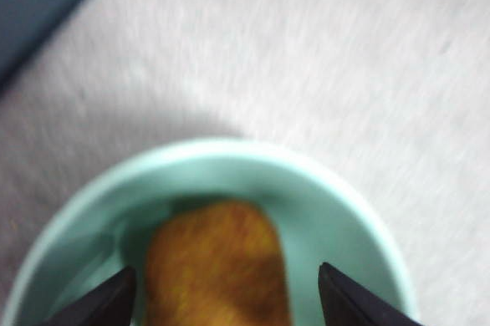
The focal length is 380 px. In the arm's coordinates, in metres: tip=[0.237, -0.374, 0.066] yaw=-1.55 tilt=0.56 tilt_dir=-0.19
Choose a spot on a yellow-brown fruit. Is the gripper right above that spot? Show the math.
Yellow-brown fruit: at (218, 293)
Spot straight below the gripper: (231, 275)
Error right in the picture ~ -0.004 m
Error up in the picture ~ -0.006 m
Picture right, in the arm's axes = (cos(yaw), sin(yaw)) = (cos(-1.55), sin(-1.55)) = (0.021, -1.000)
Picture up, in the arm's axes = (-sin(yaw), cos(yaw)) = (1.000, 0.021)
Move = error right * picture right + error up * picture up = -0.004 * (0.021, -1.000) + (-0.006) * (1.000, 0.021) = (-0.006, 0.004) m
New position = tip + move = (0.237, -0.374) + (-0.006, 0.004) = (0.231, -0.370) m
Distance to move = sqrt((-0.006)**2 + 0.004**2) = 0.007 m
Lined up (within 0.02 m)? 0.007 < 0.02, so yes
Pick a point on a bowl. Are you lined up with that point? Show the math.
Bowl: at (348, 226)
Spot straight below the gripper: (231, 275)
Error right in the picture ~ 0.039 m
Error up in the picture ~ 0.015 m
Picture right, in the arm's axes = (cos(yaw), sin(yaw)) = (cos(-1.55), sin(-1.55)) = (0.021, -1.000)
Picture up, in the arm's axes = (-sin(yaw), cos(yaw)) = (1.000, 0.021)
Move = error right * picture right + error up * picture up = 0.039 * (0.021, -1.000) + 0.015 * (1.000, 0.021) = (0.016, -0.039) m
New position = tip + move = (0.237, -0.374) + (0.016, -0.039) = (0.253, -0.413) m
Distance to move = sqrt(0.016**2 + (-0.039)**2) = 0.042 m
Lined up (within 0.02 m)? 0.042 >= 0.02, so no
